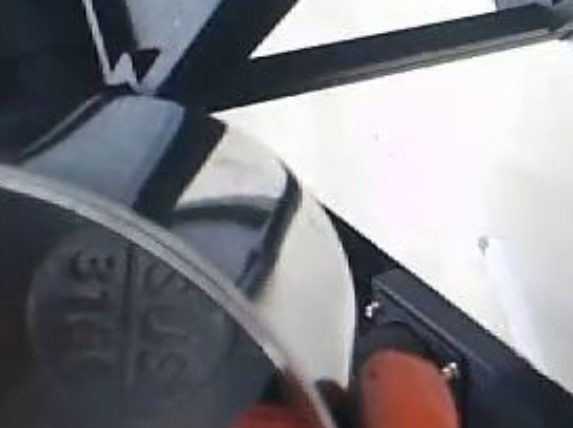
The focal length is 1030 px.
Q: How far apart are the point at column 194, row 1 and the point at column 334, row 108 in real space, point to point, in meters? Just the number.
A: 0.373
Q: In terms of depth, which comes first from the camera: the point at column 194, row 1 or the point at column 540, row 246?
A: point at column 194, row 1
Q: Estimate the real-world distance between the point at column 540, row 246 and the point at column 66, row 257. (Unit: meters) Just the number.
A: 0.346
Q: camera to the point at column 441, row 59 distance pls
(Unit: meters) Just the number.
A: 0.380
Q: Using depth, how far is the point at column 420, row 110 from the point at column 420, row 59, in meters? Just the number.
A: 0.167
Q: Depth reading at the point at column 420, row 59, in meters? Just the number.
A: 0.370
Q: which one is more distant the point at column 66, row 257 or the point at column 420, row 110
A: point at column 420, row 110
